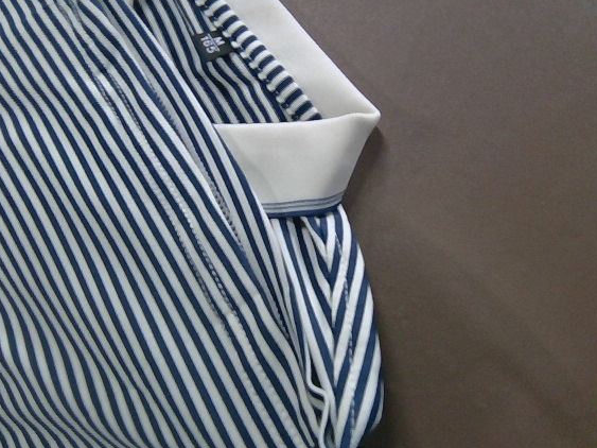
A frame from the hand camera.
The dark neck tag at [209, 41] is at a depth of 0.221 m.
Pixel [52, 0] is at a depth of 0.233 m.
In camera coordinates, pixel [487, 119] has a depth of 0.206 m.
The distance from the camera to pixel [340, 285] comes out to 0.192 m.
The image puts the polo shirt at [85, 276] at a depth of 0.208 m.
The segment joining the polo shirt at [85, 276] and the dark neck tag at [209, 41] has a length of 0.117 m.
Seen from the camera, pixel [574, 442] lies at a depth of 0.185 m.
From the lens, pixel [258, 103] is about 0.215 m away.
